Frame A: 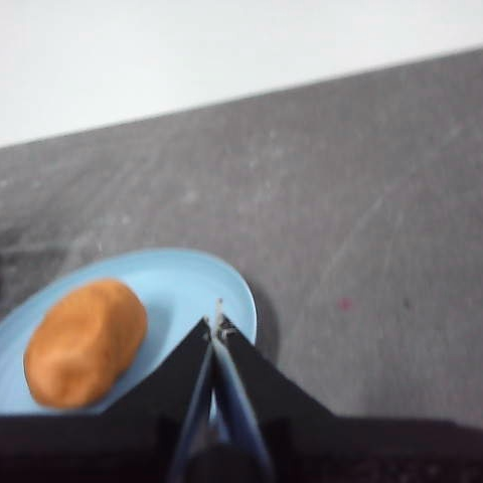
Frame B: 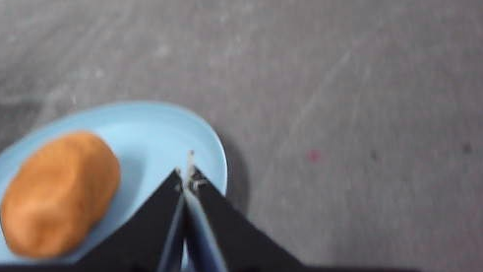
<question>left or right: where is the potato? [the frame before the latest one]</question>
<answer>left</answer>
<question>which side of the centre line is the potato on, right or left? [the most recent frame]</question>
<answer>left</answer>
